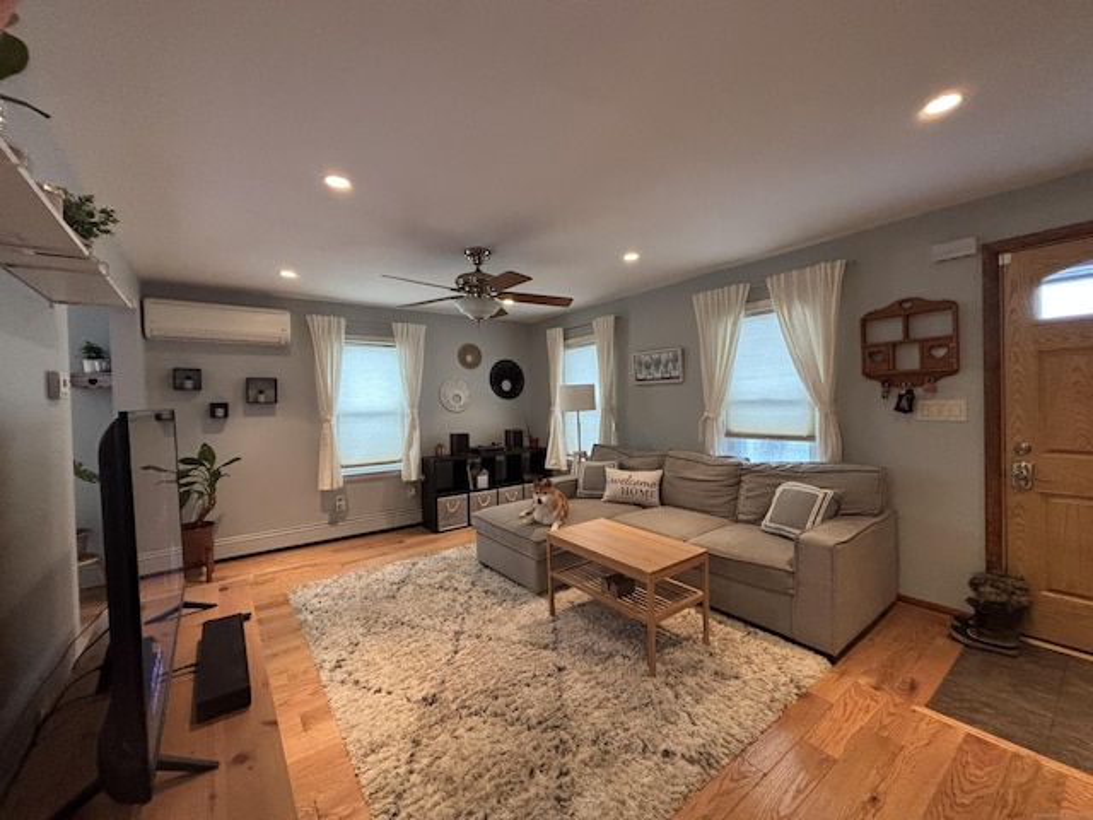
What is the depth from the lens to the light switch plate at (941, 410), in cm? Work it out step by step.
Edge pixels: (915, 409), (967, 410)
True size across the line of sight ≈ 31.3 cm
Size in the image = sqrt((967 - 915)^2 + (410 - 409)^2) = 52 px
Focal length ≈ 440 px
Depth = focal length * true size / size in the image = 440 * 31.3 / 52 = 264.8 cm
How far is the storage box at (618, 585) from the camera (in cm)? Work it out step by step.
Edge pixels: (602, 584), (635, 584)
True size across the line of sight ≈ 17.9 cm
Size in the image = 635 - 602 = 33 px
Depth = focal length * true size / size in the image = 440 * 17.9 / 33 = 238.7 cm
